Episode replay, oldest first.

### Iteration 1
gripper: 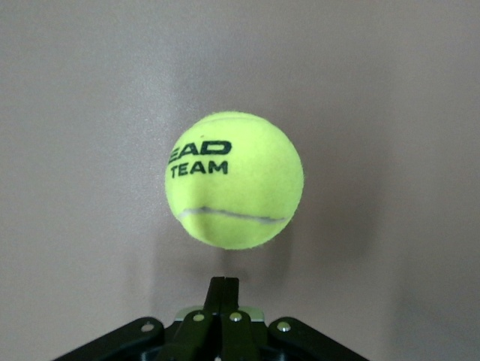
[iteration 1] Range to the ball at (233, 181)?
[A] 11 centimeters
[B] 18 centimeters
A

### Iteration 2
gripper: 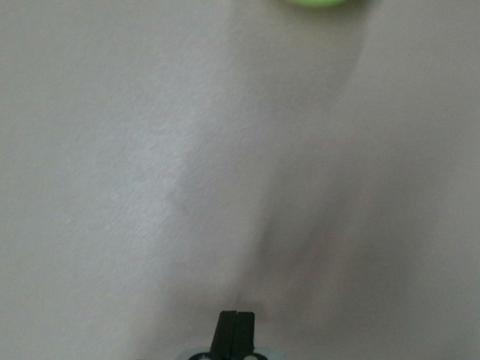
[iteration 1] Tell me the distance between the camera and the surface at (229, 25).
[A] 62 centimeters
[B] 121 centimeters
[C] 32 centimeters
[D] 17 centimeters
D
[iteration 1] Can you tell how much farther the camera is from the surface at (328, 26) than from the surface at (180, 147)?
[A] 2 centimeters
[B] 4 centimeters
B
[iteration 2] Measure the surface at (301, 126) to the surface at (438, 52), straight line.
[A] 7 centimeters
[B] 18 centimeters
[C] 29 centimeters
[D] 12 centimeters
A
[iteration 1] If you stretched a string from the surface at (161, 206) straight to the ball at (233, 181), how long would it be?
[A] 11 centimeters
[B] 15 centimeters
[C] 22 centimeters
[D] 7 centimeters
D
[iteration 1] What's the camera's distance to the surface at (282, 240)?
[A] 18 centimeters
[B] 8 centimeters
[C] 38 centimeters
A
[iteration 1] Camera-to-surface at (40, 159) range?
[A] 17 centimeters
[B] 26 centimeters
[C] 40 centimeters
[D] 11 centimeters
A
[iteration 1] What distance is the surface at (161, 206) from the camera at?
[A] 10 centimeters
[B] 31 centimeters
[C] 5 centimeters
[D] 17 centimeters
D
